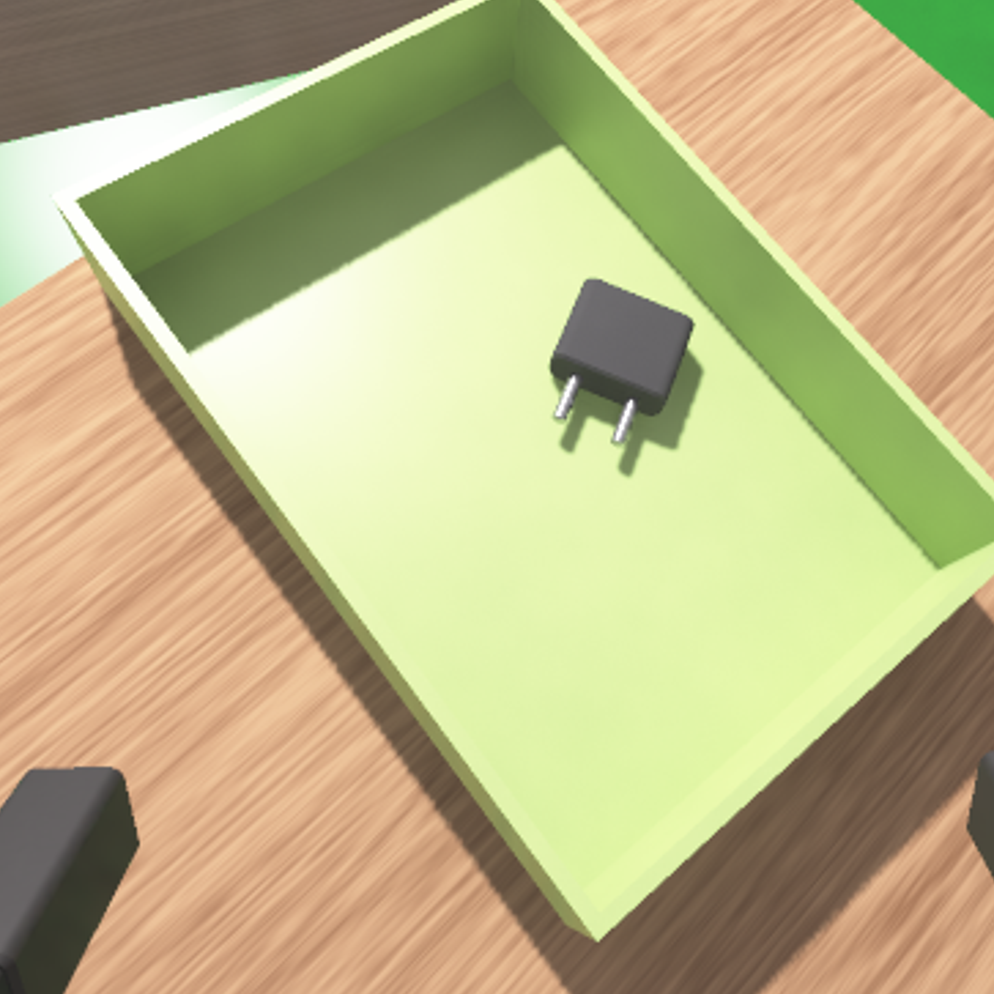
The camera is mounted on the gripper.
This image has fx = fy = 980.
The distance from the fingertips to the spot at [661, 143] is 24.4 cm.
The distance from the fingertips to the charger near [620, 351] is 21.6 cm.
The distance from the fingertips to the tray near [453, 477] is 20.4 cm.
The distance from the fingertips to the spot at [288, 937] is 18.9 cm.
